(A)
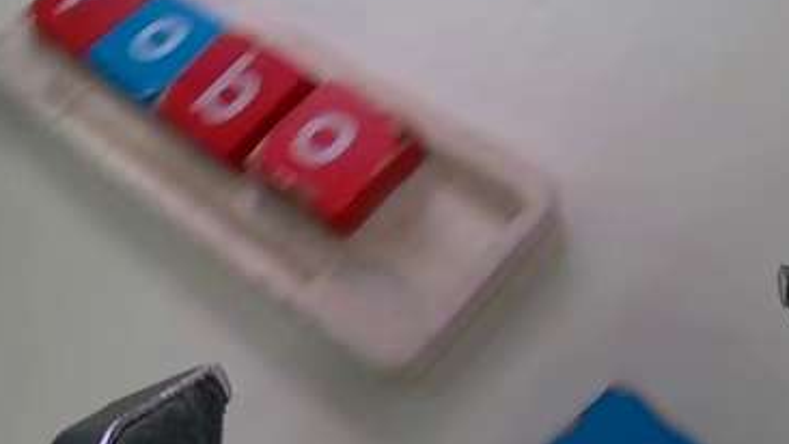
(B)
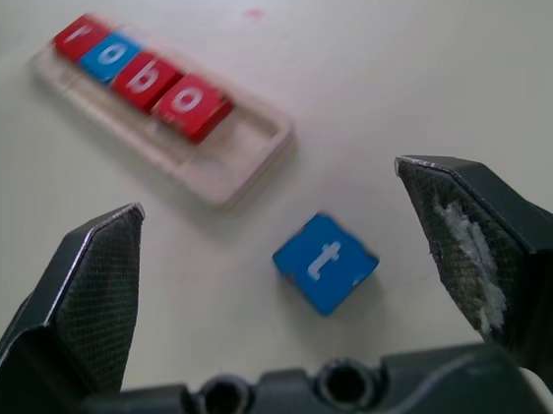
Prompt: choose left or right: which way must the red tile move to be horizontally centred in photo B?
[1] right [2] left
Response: 1

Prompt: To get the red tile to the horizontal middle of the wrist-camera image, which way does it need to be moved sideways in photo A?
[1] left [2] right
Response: 2

